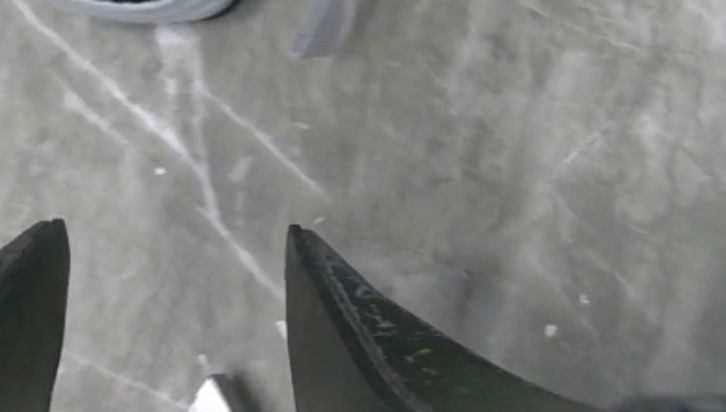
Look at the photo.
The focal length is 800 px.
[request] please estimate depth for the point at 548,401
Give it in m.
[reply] Roughly 0.081 metres
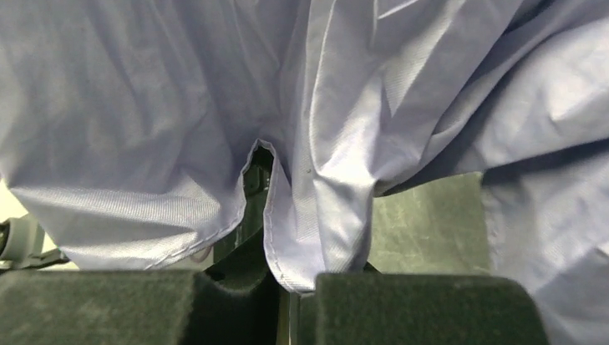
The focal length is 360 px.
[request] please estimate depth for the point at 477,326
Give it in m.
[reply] Roughly 0.030 metres
